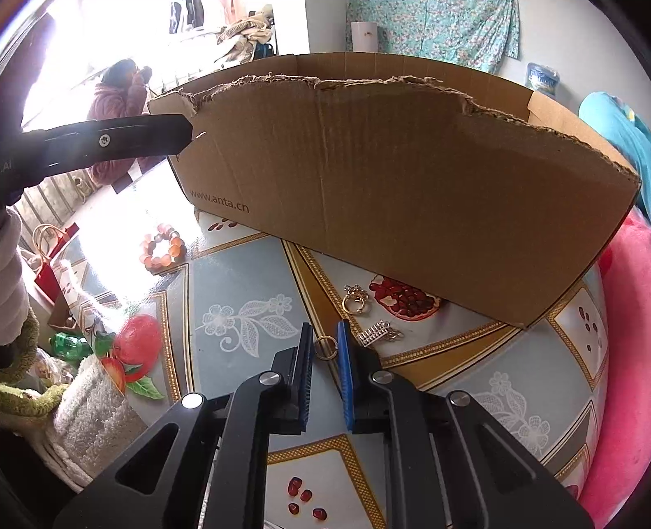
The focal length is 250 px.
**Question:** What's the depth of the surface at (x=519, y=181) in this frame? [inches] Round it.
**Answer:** 3 in

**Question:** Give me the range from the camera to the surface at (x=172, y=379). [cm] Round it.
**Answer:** 11 cm

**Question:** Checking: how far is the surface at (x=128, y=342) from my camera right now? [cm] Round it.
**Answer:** 13 cm

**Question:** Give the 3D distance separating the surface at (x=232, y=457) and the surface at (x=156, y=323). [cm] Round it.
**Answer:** 13 cm

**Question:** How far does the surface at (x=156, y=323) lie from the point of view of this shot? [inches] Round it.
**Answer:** 5 in

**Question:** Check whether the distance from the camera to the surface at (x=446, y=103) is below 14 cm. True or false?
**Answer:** true

